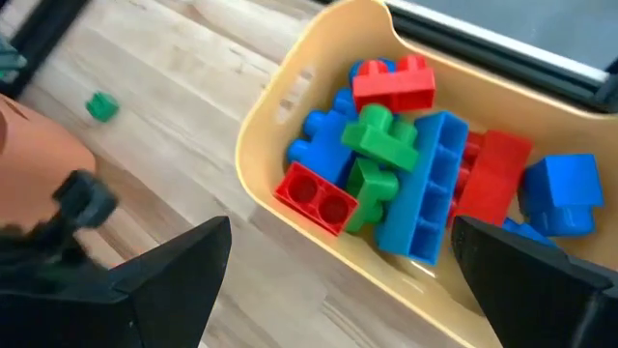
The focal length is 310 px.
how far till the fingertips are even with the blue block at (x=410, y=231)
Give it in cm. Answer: Around 12.3 centimeters to go.
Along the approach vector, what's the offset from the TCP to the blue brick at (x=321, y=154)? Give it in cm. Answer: Approx. 17.2 centimeters.
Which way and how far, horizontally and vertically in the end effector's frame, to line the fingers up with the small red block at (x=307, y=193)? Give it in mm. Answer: In gripper coordinates, pointing the fingers straight at the small red block at (x=307, y=193) calls for a shift of 17 millimeters to the left and 54 millimeters down.
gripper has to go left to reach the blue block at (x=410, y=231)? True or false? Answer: False.
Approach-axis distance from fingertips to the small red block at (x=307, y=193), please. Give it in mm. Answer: 150 millimeters or so.
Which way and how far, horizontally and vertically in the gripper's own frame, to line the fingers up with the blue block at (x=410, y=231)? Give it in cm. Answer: In the gripper frame, pointing the fingers straight at the blue block at (x=410, y=231) calls for a shift of 6.6 centimeters to the right and 7.5 centimeters down.
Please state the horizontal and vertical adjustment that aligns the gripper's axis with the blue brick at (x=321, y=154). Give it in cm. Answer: The alignment correction needed for the blue brick at (x=321, y=154) in the tool frame is 0.6 centimeters to the left and 2.5 centimeters down.
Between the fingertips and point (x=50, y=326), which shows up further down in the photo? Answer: In the photo, point (x=50, y=326) appears further down.
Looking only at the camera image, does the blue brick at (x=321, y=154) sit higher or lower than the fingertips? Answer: The blue brick at (x=321, y=154) is higher in the camera image.
